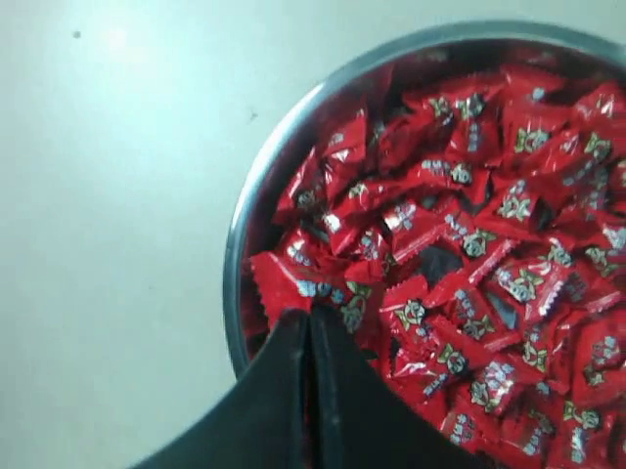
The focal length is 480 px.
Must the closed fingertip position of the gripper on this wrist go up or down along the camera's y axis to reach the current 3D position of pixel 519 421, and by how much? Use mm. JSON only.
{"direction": "down", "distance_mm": 61}

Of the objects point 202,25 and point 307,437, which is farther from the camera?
point 202,25

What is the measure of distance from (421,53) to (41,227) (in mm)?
242

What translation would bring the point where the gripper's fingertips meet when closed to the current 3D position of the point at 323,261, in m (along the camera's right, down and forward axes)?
(0.006, -0.008, 0.121)

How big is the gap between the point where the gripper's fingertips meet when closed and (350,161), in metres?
0.12

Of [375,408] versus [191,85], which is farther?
[191,85]

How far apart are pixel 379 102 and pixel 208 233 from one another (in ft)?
0.39

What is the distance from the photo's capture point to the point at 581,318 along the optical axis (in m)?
0.22

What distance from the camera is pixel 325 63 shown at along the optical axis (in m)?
0.27

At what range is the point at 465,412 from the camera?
0.22 metres

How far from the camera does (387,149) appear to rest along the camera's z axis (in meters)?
0.23

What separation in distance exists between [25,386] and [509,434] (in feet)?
0.88

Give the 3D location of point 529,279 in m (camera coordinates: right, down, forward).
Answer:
(0.098, 0.030, 0.219)

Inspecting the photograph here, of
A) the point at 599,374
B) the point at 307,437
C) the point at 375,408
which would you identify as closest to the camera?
the point at 375,408

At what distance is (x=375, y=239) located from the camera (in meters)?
0.24

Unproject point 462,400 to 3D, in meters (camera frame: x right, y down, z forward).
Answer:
(0.068, 0.085, 0.220)

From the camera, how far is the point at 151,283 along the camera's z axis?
27.9 cm

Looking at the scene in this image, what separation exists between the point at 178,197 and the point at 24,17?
16.2cm

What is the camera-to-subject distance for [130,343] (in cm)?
27.8

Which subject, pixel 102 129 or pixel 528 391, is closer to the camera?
pixel 528 391

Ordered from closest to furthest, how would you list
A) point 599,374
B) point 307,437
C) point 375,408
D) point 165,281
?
point 375,408 < point 307,437 < point 599,374 < point 165,281

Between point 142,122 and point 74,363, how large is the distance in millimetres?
147

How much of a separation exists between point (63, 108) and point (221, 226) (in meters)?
0.13

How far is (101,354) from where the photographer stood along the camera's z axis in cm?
28.1

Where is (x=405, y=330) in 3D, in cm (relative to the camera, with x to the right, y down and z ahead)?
(4.4, 5.5, 22.8)

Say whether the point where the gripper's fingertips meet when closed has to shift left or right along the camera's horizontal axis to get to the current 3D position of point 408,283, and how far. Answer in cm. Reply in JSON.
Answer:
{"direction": "right", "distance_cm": 4.8}

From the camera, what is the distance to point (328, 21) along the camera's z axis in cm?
27.1
